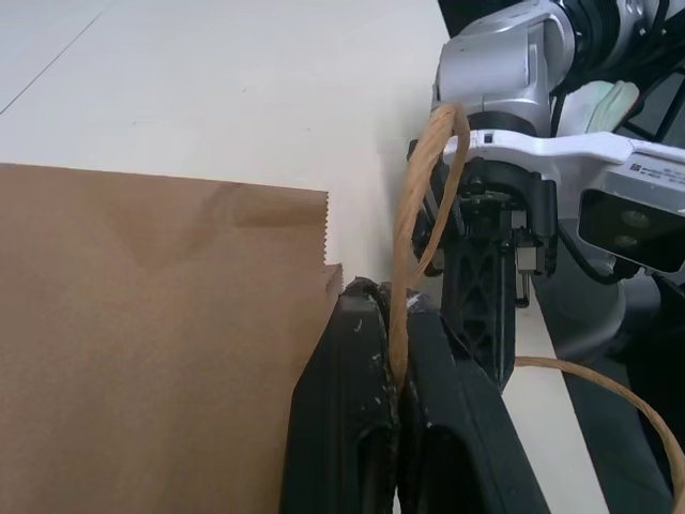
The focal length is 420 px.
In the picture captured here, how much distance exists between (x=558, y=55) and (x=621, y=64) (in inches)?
2.60

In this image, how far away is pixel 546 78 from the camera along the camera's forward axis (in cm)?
21.6

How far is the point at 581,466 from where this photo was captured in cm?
17.3

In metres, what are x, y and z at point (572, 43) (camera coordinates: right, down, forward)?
(0.137, -0.129, 0.248)

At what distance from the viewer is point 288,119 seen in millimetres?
318

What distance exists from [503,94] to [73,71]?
362 mm

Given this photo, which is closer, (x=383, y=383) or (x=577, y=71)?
(x=383, y=383)

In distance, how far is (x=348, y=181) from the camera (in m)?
0.275

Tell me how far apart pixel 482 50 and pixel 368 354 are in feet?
0.679

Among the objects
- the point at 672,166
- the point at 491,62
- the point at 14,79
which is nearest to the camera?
the point at 672,166

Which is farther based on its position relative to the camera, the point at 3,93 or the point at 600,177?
the point at 3,93

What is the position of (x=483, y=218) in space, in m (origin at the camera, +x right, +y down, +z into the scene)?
(0.059, -0.017, 0.176)

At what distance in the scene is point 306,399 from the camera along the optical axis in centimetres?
6.3

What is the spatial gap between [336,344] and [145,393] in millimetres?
64

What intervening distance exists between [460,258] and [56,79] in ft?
1.230

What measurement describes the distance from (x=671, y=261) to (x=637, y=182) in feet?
0.112

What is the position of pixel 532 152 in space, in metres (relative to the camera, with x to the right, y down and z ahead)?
(0.078, -0.044, 0.172)

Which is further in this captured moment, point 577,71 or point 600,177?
point 577,71

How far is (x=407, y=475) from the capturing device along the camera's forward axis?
62 millimetres

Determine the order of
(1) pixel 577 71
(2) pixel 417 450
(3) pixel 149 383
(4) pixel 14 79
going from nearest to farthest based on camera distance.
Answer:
(2) pixel 417 450, (3) pixel 149 383, (1) pixel 577 71, (4) pixel 14 79

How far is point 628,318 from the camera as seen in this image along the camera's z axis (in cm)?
38.4

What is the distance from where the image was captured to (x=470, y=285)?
0.166m

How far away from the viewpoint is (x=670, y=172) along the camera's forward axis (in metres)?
0.151
